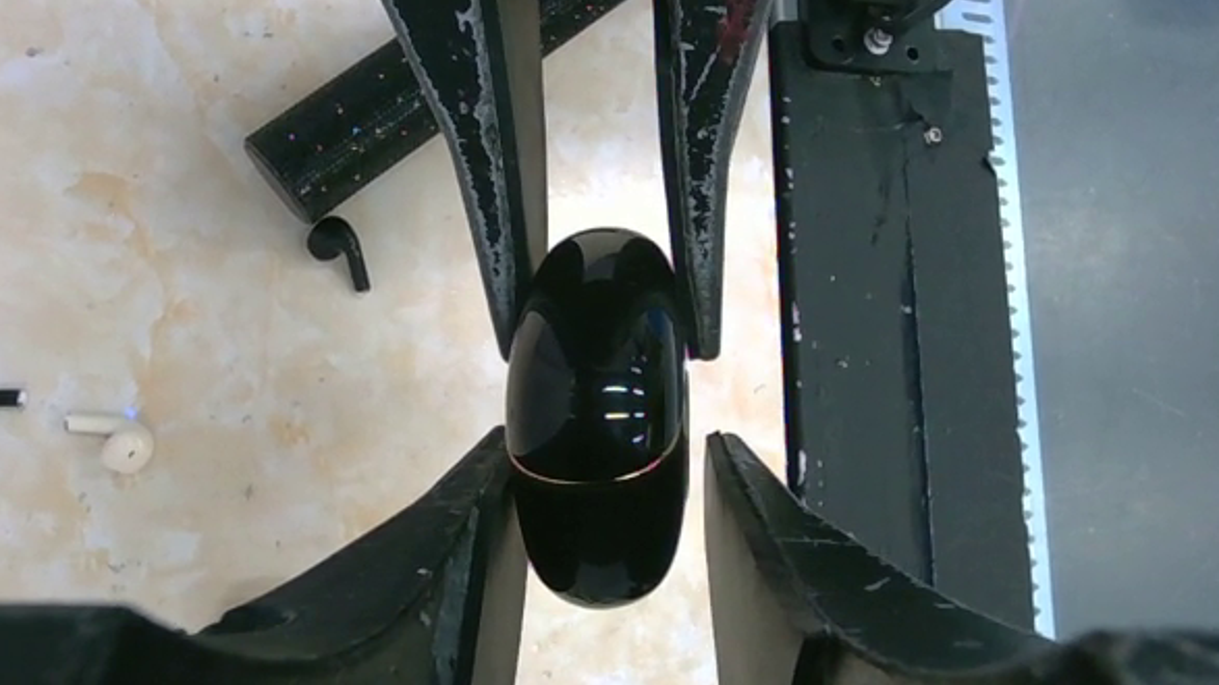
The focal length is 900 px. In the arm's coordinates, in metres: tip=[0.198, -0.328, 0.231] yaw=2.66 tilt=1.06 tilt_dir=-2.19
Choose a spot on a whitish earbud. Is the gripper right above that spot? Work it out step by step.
Whitish earbud: at (129, 445)
Going straight down, the gripper lands at: (612, 456)
Error right in the image ≈ -0.124 m
Error up in the image ≈ 0.012 m
Image right, in the arm's axes = (cos(yaw), sin(yaw)) = (cos(2.66), sin(2.66)) = (-0.886, 0.463)
Image up, in the arm's axes = (-sin(yaw), cos(yaw)) = (-0.463, -0.886)
Move = error right · image right + error up · image up = -0.124 · (-0.886, 0.463) + 0.012 · (-0.463, -0.886) = (0.104, -0.068) m
Goal = tip + move = (0.198, -0.328) + (0.104, -0.068) = (0.302, -0.396) m
Length of the move = √(0.104² + (-0.068)²) = 0.124 m
Lined up (within 0.02 m)? 0.124 ≥ 0.02, so no
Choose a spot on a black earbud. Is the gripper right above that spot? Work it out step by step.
Black earbud: at (331, 241)
Going straight down, the gripper lands at: (612, 456)
Error right in the image ≈ -0.060 m
Error up in the image ≈ 0.091 m
Image right, in the arm's axes = (cos(yaw), sin(yaw)) = (cos(2.66), sin(2.66)) = (-0.886, 0.463)
Image up, in the arm's axes = (-sin(yaw), cos(yaw)) = (-0.463, -0.886)
Move = error right · image right + error up · image up = -0.060 · (-0.886, 0.463) + 0.091 · (-0.463, -0.886) = (0.011, -0.108) m
Goal = tip + move = (0.198, -0.328) + (0.011, -0.108) = (0.209, -0.436) m
Length of the move = √(0.011² + (-0.108)²) = 0.109 m
Lined up (within 0.02 m)? 0.109 ≥ 0.02, so no
